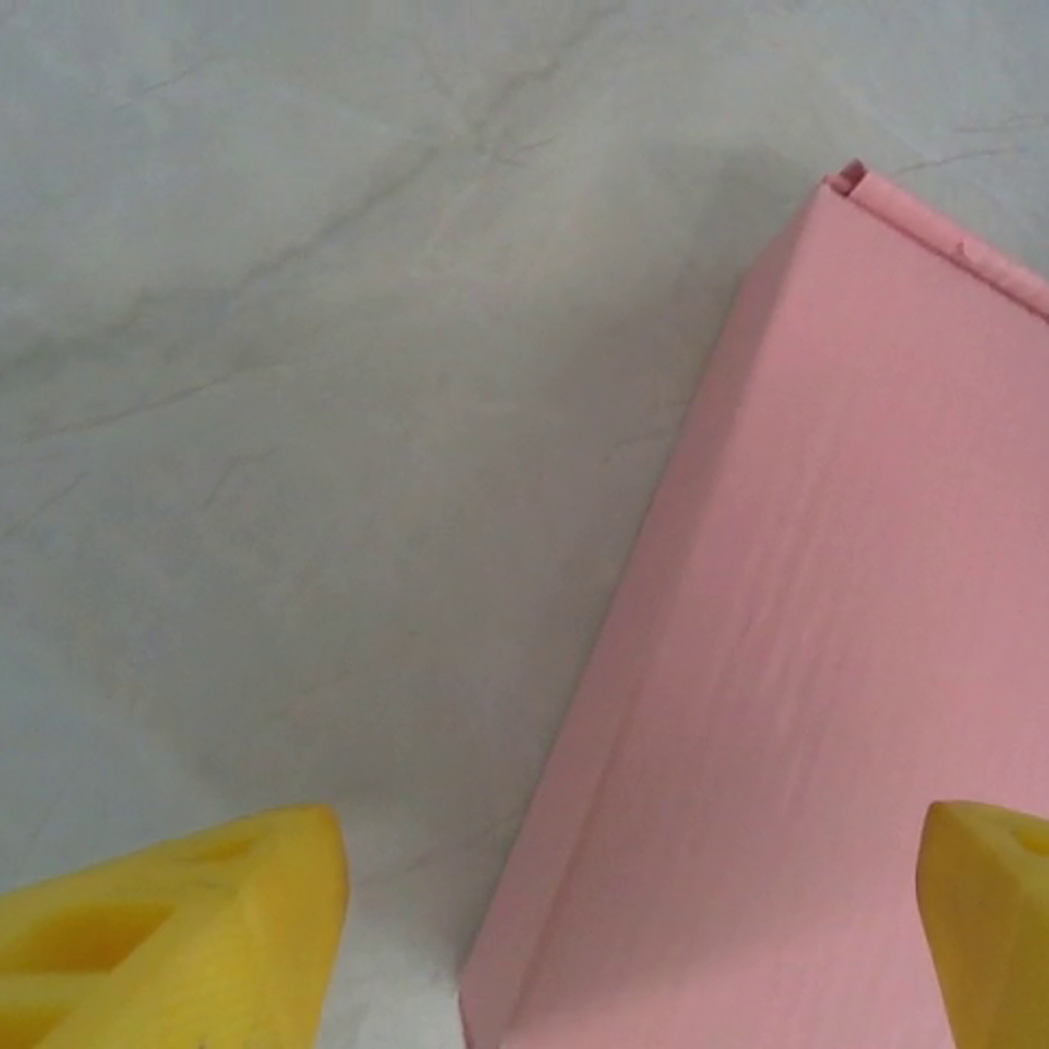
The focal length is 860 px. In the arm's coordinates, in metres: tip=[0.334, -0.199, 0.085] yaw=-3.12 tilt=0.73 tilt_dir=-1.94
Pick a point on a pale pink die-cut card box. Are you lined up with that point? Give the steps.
Pale pink die-cut card box: pixel (969, 551)
Going straight down, the gripper lands at: (566, 822)
Offset right in the image ≈ 0.068 m
Offset up in the image ≈ 0.040 m
Image right, in the arm's axes = (cos(yaw), sin(yaw)) = (cos(-3.12), sin(-3.12)) = (-1.000, -0.022)
Image up, in the arm's axes = (-sin(yaw), cos(yaw)) = (0.022, -1.000)
Move = offset right * image right + offset up * image up = 0.068 * (-1.000, -0.022) + 0.040 * (0.022, -1.000) = (-0.067, -0.041) m
New position = tip + move = (0.334, -0.199) + (-0.067, -0.041) = (0.267, -0.240) m
Length of the move = sqrt((-0.067)^2 + (-0.041)^2) = 0.079 m
Lined up (within 0.02 m)? 0.079 >= 0.02, so no
